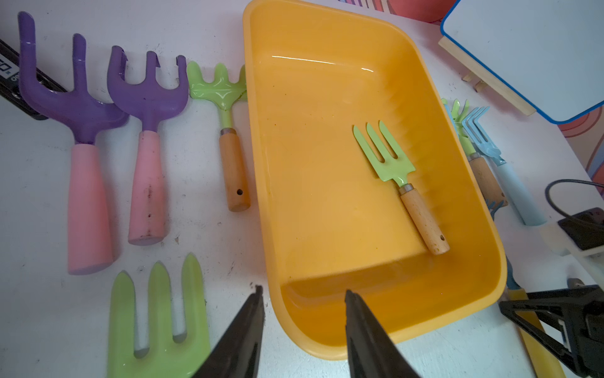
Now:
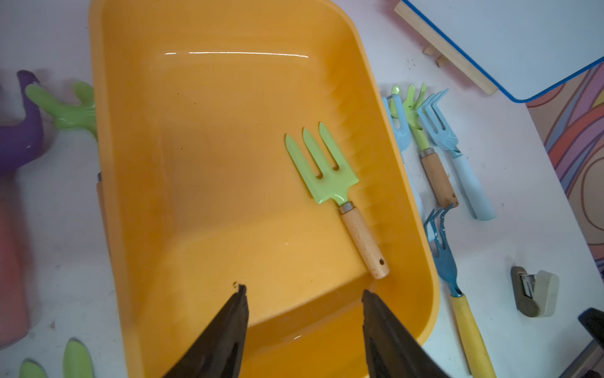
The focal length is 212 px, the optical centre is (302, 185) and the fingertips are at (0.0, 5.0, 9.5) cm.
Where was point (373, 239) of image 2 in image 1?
[432, 217]
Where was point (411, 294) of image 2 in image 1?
[472, 269]
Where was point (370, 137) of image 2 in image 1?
[428, 130]
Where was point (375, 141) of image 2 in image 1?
[434, 133]
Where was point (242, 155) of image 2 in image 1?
[319, 136]
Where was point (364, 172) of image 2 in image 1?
[421, 162]
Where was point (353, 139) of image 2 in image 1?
[409, 135]
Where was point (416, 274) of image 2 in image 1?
[478, 251]
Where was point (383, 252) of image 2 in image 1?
[442, 230]
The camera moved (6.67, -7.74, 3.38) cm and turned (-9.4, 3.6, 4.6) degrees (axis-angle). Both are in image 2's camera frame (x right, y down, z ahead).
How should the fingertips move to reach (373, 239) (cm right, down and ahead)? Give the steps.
In image 1: (432, 217)
Lens distortion: small
With the camera's turn undone = (432, 217) rotated by (9.4, -3.6, -4.6) degrees = (414, 172)
Shift in y = 172 - 239 = -67 px
Pixels from centre = 172 - 185 = -13 px
Depth = (focal length * move down - pixels from centre * move ahead) / shift = (212 * (-7.74) - (-13) * 3.38) / (-67) = (-1640.88 - (-43.94)) / (-67) = -1596.94 / (-67) = 23.8 cm
Right of the camera ~ 8.0 cm
Down from the camera ~ 5.7 cm
Offset = (right, down, depth) - fingertips = (8.0, 5.7, 23.8) - (0.0, 5.0, 9.5) = (8.0, 0.7, 14.3) cm
Between the fingers? no
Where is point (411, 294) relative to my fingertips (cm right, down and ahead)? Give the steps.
In image 1: (472, 269)
Lens distortion: small
With the camera's turn undone = (472, 269) rotated by (9.4, -3.6, -4.6) degrees = (449, 216)
Shift in y = 216 - 294 = -78 px
Pixels from centre = 216 - 185 = 31 px
Depth = (focal length * move down - pixels from centre * move ahead) / shift = (212 * (-7.74) - 31 * 3.38) / (-78) = (-1640.88 - 104.78) / (-78) = -1745.66 / (-78) = 22.4 cm
Right of the camera ~ 11.6 cm
Down from the camera ~ 10.7 cm
Offset = (right, down, depth) - fingertips = (11.6, 10.7, 22.4) - (0.0, 5.0, 9.5) = (11.6, 5.7, 12.9) cm
Between the fingers? no
